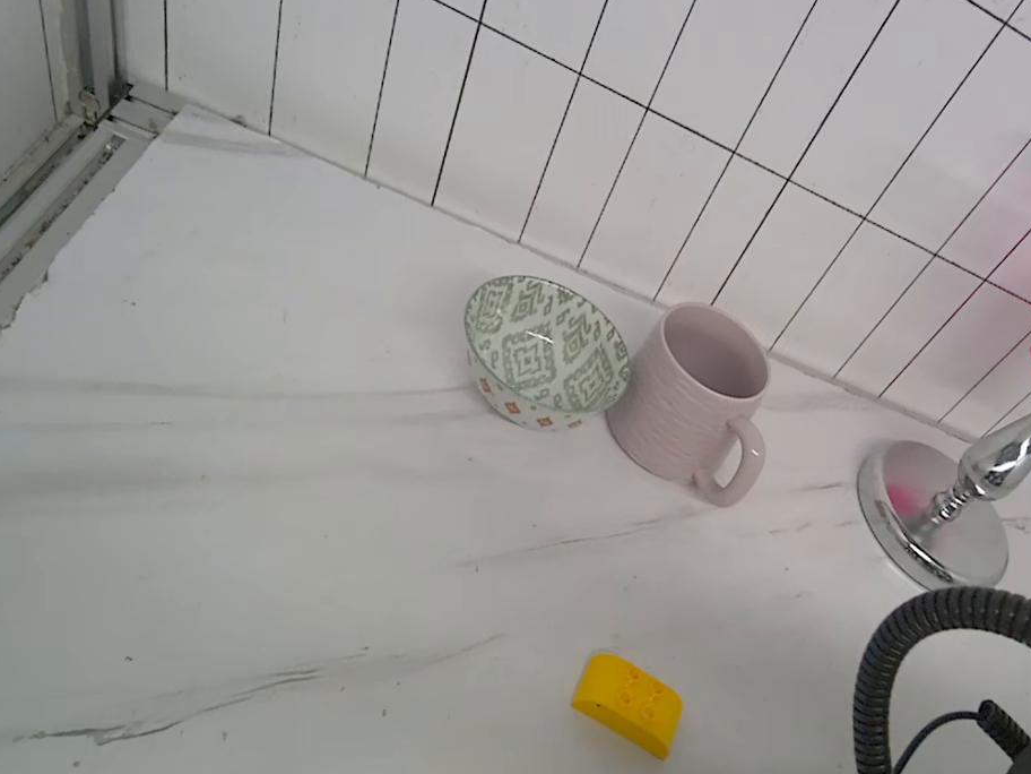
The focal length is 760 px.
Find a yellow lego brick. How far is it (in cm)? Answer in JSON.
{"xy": [622, 698], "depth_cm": 43.2}
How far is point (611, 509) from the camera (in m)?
0.53
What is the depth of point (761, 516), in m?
0.59
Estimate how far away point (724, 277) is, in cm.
66.4
